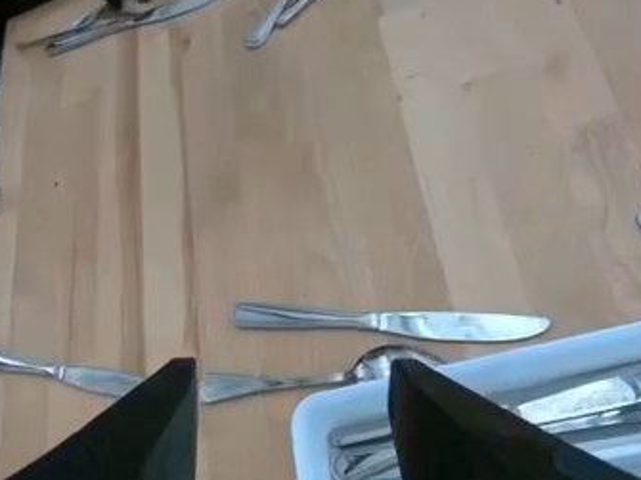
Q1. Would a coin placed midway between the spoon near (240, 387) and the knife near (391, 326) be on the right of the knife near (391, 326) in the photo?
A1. no

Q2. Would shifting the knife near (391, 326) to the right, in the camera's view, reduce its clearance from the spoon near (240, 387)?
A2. no

